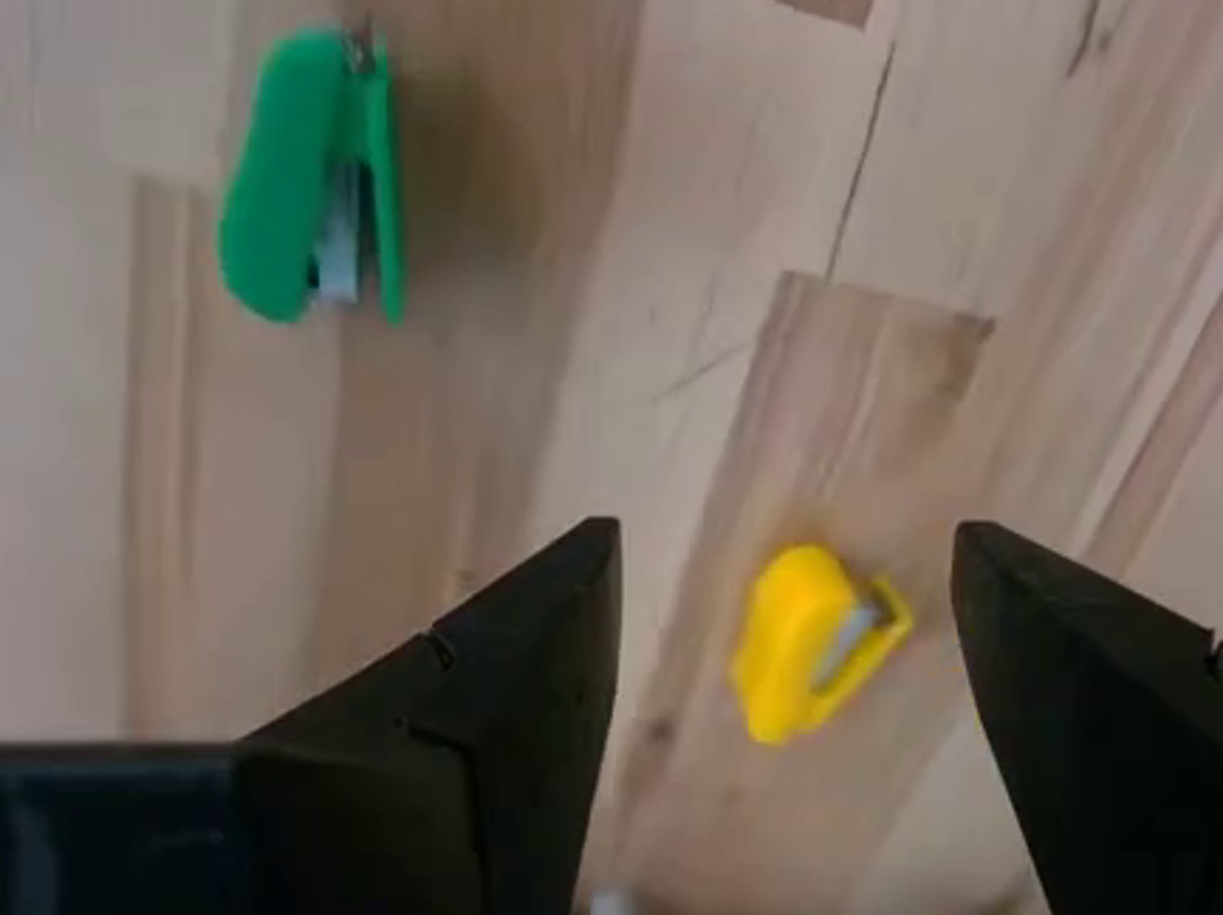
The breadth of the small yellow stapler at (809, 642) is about 3.7 centimetres.
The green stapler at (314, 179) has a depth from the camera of 12.0 centimetres.
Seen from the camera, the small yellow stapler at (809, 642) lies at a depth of 17.6 centimetres.
